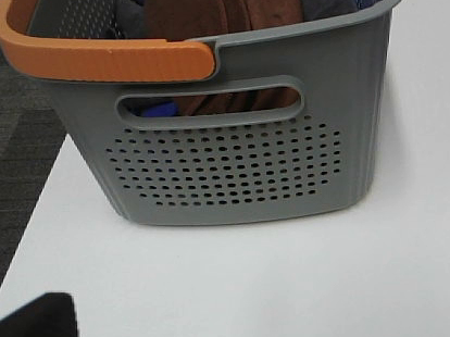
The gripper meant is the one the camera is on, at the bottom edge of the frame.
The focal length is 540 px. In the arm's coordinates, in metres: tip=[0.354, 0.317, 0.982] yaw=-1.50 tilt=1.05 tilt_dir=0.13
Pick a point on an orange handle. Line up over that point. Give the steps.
Orange handle: pixel (101, 54)
Going straight down, the gripper lands: below the image
Gap right in the image ≈ -0.121 m
Gap up in the image ≈ 0.217 m
Image right, in the arm's axes = (cos(yaw), sin(yaw)) = (cos(-1.50), sin(-1.50)) = (0.071, -0.997)
Image up, in the arm's axes = (-sin(yaw), cos(yaw)) = (0.997, 0.071)
Move = gap right × image right + gap up × image up = -0.121 × (0.071, -0.997) + 0.217 × (0.997, 0.071) = (0.208, 0.136) m
New position = tip + move = (0.354, 0.317) + (0.208, 0.136) = (0.562, 0.453) m
Length of the move = √(0.208² + 0.136²) = 0.249 m
Lined up already (within 0.02 m)? 0.249 ≥ 0.02, so no
